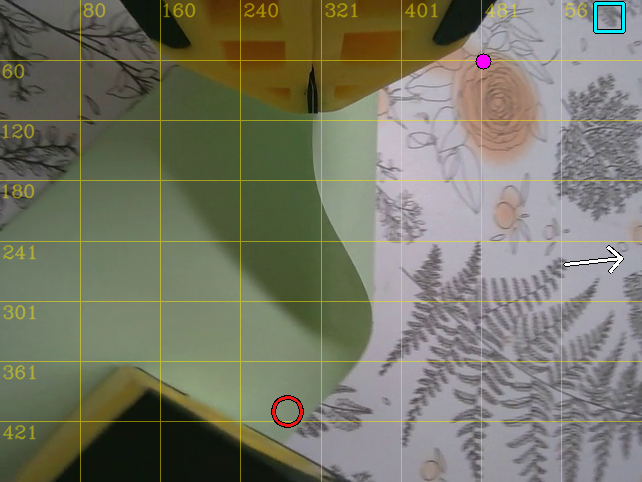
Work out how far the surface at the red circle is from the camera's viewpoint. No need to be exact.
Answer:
0.12 metres
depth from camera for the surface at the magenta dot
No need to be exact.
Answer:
0.15 metres
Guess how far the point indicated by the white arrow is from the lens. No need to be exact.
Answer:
0.18 metres
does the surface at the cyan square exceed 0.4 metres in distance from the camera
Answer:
no
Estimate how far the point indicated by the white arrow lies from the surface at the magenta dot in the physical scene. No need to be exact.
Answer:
0.11 metres
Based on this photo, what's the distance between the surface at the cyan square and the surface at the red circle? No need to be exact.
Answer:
0.21 metres
